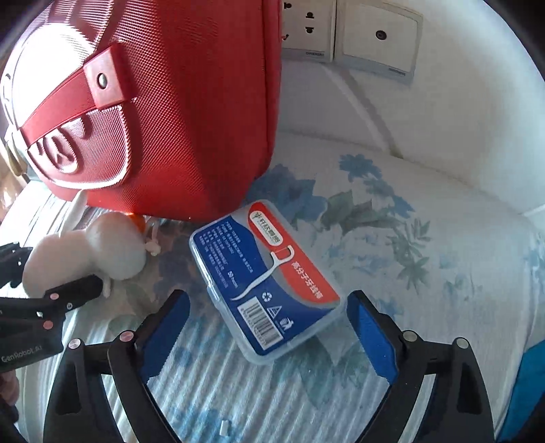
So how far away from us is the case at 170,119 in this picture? Measured from the camera, the case at 170,119 is 2.8 inches away.
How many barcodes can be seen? There is one barcode in view.
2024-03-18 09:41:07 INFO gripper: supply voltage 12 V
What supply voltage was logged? 12 V
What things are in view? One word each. Bag, box, fabric, gripper, wall
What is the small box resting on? The small box is resting on a floral, striped cloth.
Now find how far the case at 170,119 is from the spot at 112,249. Straight-line distance, the spot at 112,249 to the case at 170,119: 3.9 inches.
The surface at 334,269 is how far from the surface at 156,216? The real-world distance between the surface at 156,216 and the surface at 334,269 is approximately 5.0 inches.
